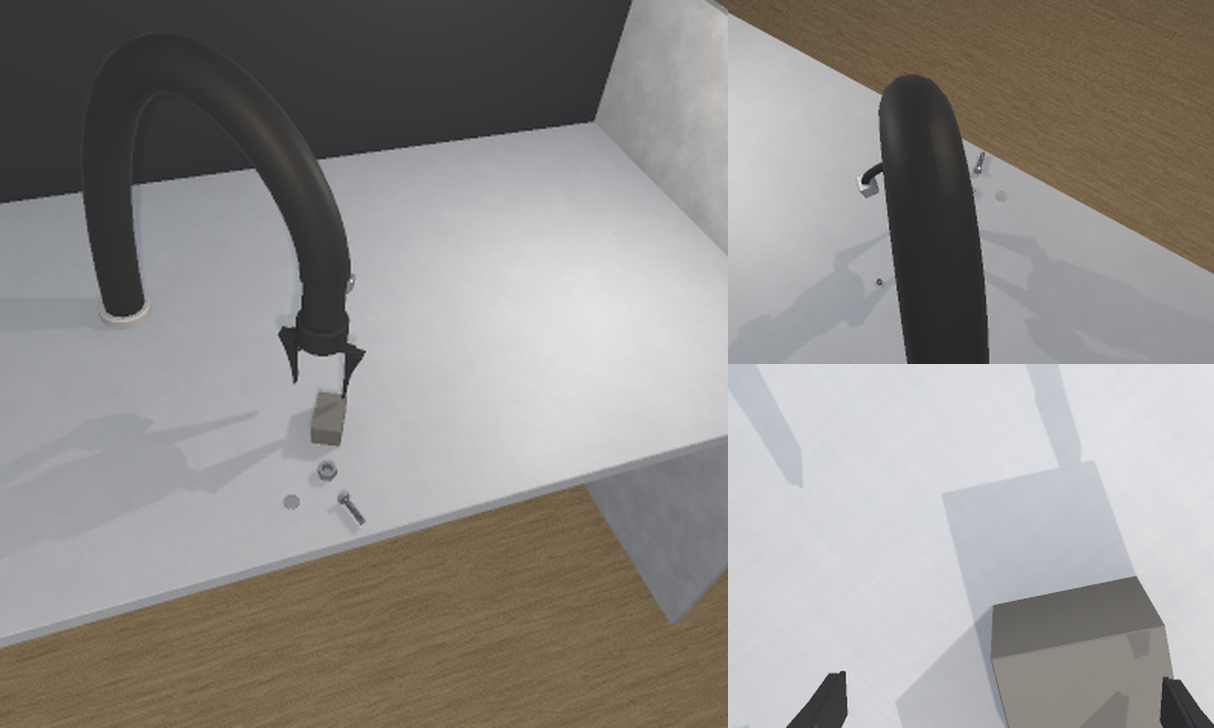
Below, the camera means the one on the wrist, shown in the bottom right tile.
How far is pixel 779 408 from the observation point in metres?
0.188

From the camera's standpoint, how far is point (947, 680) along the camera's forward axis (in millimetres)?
212

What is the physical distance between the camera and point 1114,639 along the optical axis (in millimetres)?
164

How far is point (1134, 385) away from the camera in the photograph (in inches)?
7.11

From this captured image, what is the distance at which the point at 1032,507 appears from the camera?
0.633 ft

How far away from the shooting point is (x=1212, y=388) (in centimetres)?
18.0
